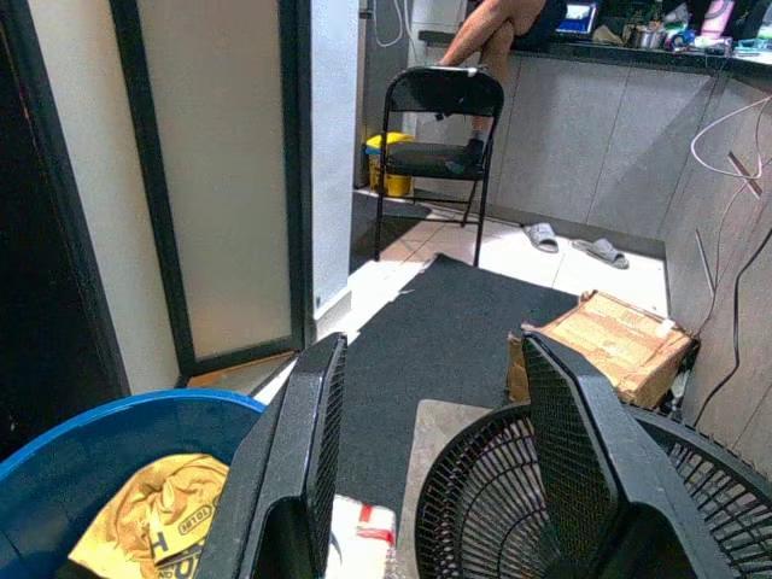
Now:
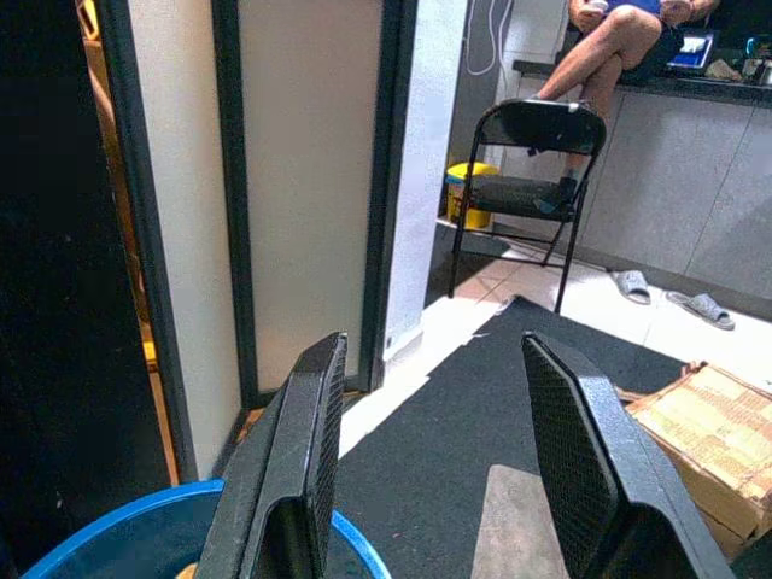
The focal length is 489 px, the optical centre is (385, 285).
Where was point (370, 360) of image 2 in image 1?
[302, 321]
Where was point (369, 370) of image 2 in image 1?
[302, 331]
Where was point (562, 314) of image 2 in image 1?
[480, 266]
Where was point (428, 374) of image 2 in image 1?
[359, 329]
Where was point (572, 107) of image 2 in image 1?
[471, 72]
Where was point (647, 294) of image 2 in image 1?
[555, 244]
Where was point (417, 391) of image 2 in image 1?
[350, 345]
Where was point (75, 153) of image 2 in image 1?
out of view
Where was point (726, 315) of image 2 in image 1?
[622, 256]
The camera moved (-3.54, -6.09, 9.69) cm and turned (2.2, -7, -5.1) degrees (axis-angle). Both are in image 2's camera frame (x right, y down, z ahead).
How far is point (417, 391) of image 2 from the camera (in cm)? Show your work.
In image 1: (350, 345)
Lens distortion: small
Corrected for the turn = (350, 345) rotated by (-2.2, 7, 5.1) degrees = (404, 363)
Parallax in y = 363 - 391 = -28 px
Pixels from centre = 363 - 285 = 78 px
Depth = (focal length · move down - pixels from centre · move ahead) / parallax = (489 · (-6.09) - 78 · 9.69) / (-28) = (-2978.01 - 755.82) / (-28) = -3733.83 / (-28) = 133.4 cm
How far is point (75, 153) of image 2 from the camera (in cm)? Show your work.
In image 1: out of view, so can't triangulate
Depth ≈ 33.7 cm
